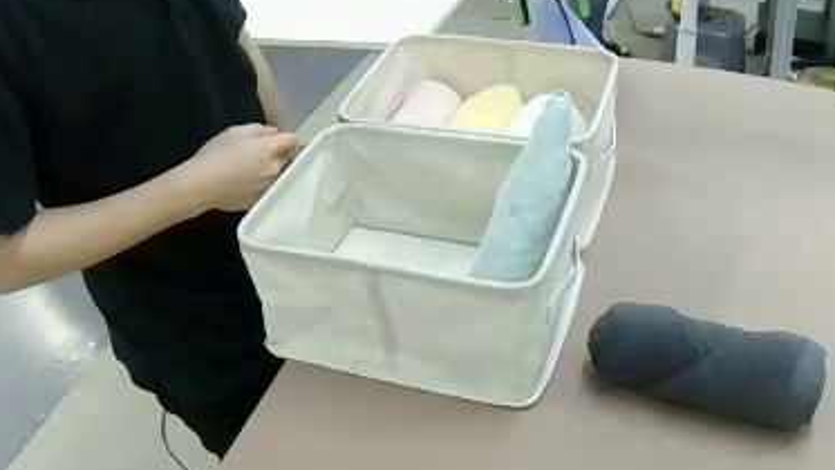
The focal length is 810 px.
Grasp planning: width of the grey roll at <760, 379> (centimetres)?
7.5 centimetres
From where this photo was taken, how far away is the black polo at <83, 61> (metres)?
0.671 metres
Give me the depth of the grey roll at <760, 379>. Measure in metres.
0.626 metres
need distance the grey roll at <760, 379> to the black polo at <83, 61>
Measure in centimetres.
64.8 centimetres
